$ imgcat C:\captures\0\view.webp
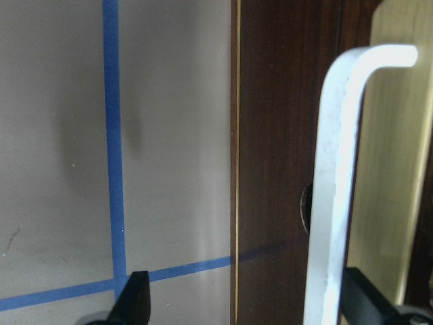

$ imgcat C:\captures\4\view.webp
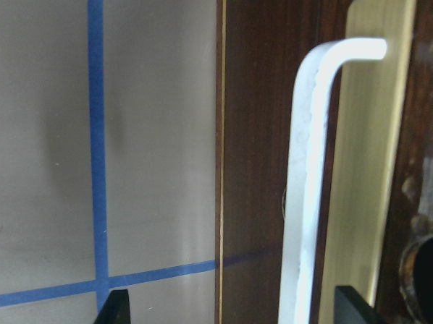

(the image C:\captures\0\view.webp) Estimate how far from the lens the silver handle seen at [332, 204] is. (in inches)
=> Depth: 4.7 inches.
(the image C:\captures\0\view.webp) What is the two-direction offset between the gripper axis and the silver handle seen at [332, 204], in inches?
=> Shift 1.2 inches right and 1.8 inches up.
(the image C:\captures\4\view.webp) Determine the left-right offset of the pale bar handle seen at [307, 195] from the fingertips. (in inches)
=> Probably 1.1 inches right.
